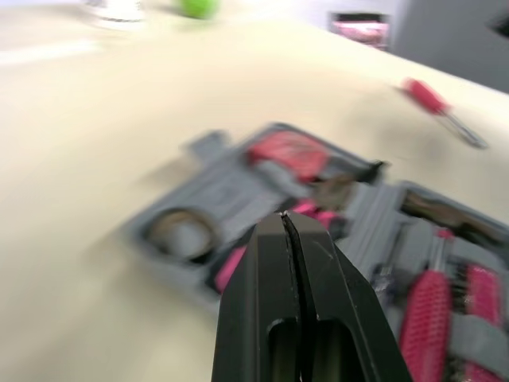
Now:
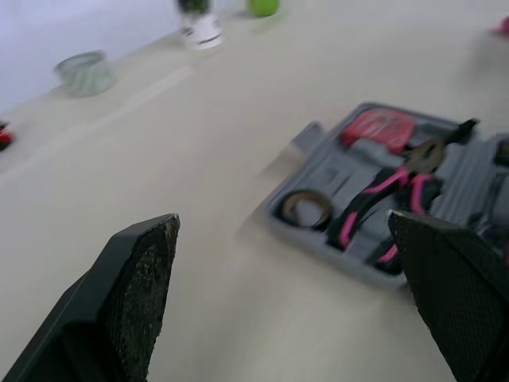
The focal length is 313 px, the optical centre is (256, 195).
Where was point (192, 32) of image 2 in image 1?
[103, 5]
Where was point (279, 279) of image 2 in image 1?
[125, 330]
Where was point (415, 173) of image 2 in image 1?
[321, 208]
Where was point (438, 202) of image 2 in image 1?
[342, 245]
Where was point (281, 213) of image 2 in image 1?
[151, 235]
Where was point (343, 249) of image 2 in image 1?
[220, 294]
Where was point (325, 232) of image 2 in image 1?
[205, 268]
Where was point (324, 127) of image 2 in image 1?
[230, 140]
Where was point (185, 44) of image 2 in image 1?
[95, 18]
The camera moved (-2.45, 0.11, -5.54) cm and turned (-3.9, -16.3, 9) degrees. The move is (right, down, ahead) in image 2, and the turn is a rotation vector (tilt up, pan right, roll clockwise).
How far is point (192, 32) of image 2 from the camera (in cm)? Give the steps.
In image 1: (103, 5)
Lens distortion: too large to triangulate
Depth ≈ 55.6 cm
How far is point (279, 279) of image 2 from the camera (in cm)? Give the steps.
In image 1: (125, 330)
Lens distortion: small
Without the rotation = (125, 330) rotated by (3.9, 16.3, -9) degrees = (241, 308)
Disparity in x = 241 - 279 = -38 px
Pixels from centre = 241 - 256 = -15 px
Depth = (focal length * move right - pixels from centre * move ahead) / disparity = (313 * (-2.45) - (-15) * (-5.54)) / (-38) = (-766.85 - 83.1) / (-38) = -849.95 / (-38) = 22.4 cm
